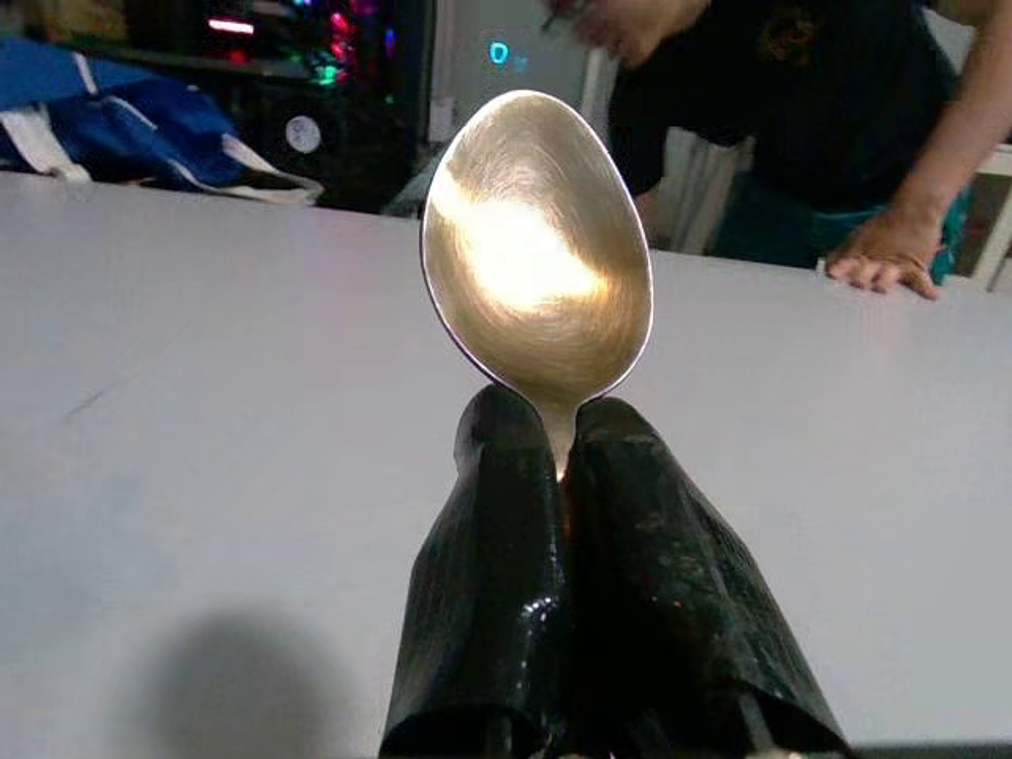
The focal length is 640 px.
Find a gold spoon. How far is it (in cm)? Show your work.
Position in the image: (538, 261)
Edge pixels: (449, 144), (632, 368)
Apparent span = sqrt((632 - 449)**2 + (368 - 144)**2) = 289 px
Physical span ~ 5.2 cm
Distance = focal length * physical span / apparent span = 640 * 5.2 / 289 = 11.5 cm
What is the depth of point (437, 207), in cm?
11.0
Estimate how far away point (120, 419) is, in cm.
24.4
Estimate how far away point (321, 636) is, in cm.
16.1
